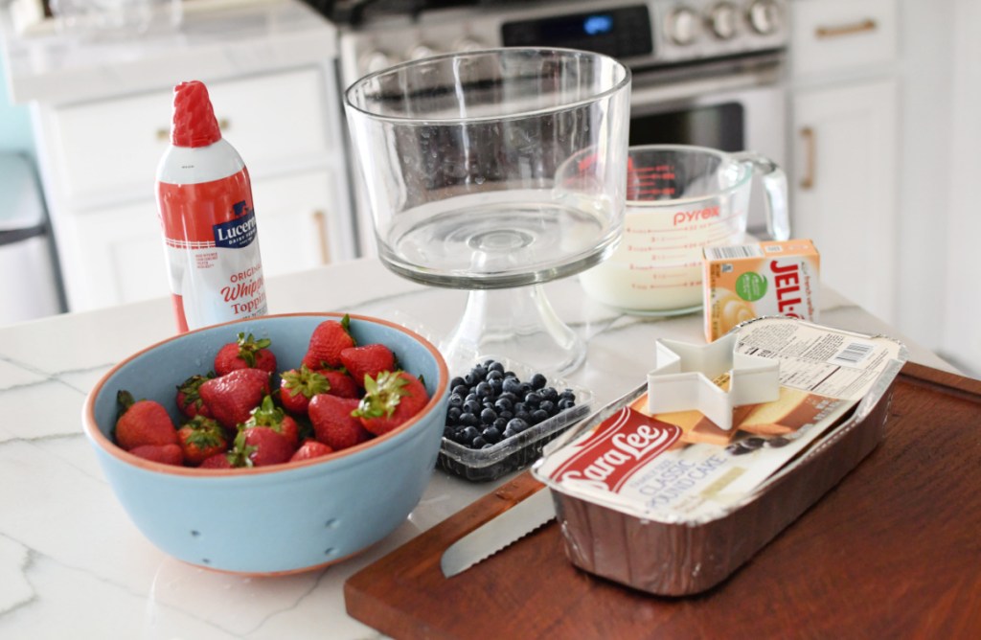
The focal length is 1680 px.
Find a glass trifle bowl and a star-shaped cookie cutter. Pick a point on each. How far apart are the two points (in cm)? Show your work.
Glass trifle bowl: at (495, 186), depth ≈ 119.8 cm
Star-shaped cookie cutter: at (698, 376), depth ≈ 96.9 cm
Offset across the image ≈ 17.3 cm
Depth offset = 119.8 − 96.9 = 22.9 cm
Total distance = √(offset across the image² + depth offset²) = √(17.3² + 22.9²) = 28.7 cm
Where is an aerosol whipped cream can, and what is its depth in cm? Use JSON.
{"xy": [208, 217], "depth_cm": 108.7}
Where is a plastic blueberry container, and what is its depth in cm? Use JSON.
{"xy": [517, 443], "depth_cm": 104.7}
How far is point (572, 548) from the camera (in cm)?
93.4
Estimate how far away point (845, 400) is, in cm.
97.5
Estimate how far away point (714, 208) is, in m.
1.257
